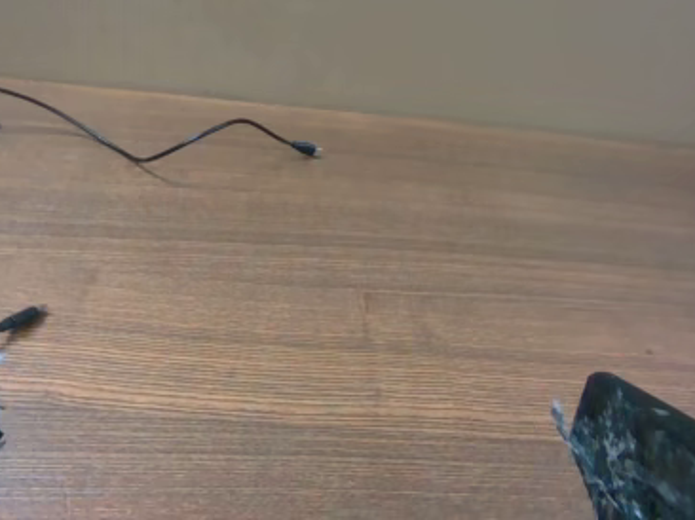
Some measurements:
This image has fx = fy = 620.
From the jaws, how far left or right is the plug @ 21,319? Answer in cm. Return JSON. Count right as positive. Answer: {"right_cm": -14.4}
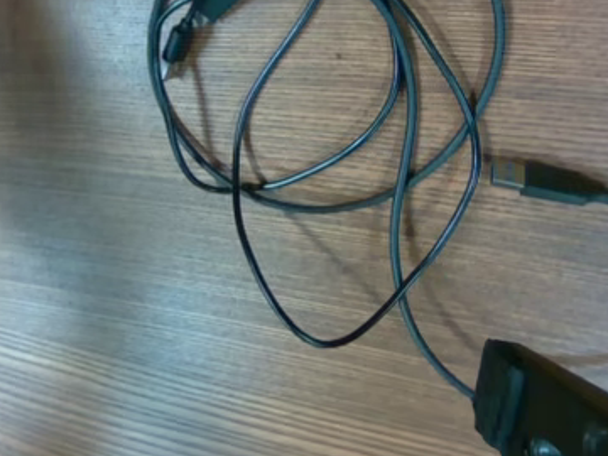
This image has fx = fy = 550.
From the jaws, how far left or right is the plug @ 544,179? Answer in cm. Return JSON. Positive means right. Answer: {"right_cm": 13.3}
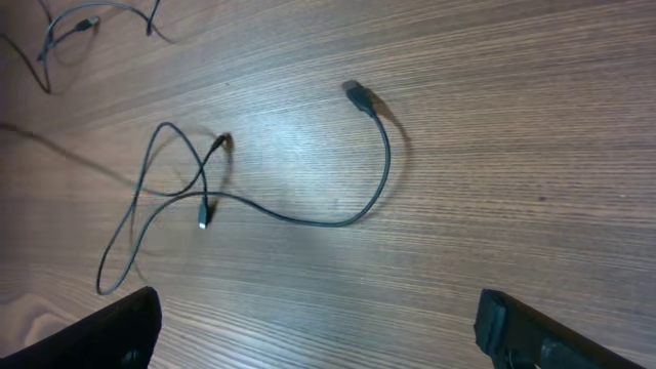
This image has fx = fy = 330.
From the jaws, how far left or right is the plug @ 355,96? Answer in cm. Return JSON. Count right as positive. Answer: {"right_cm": 2.7}
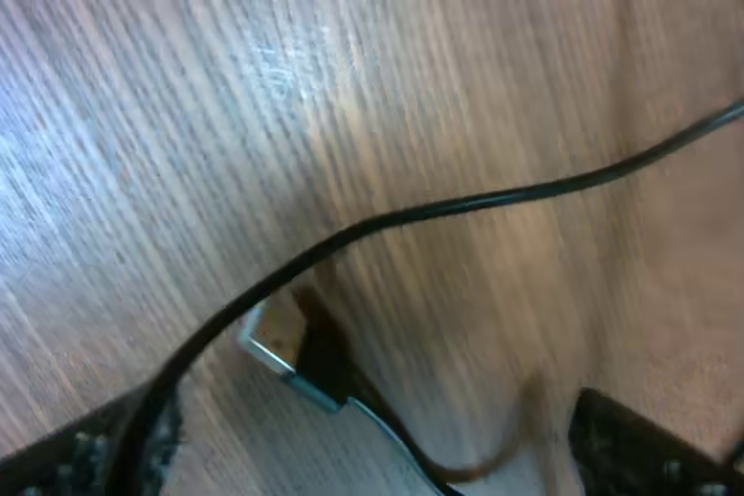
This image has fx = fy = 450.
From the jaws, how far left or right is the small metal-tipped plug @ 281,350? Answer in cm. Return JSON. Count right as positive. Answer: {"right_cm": -2.0}
